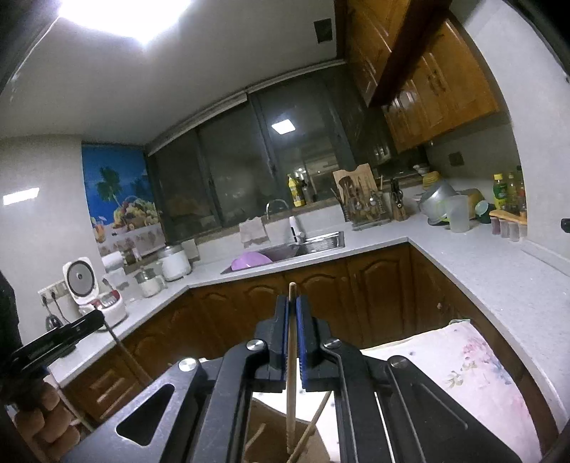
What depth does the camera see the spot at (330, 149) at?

Approx. 1.69 m.

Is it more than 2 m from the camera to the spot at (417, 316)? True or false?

False.

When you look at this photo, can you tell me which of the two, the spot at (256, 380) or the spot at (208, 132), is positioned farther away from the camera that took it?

The spot at (208, 132).

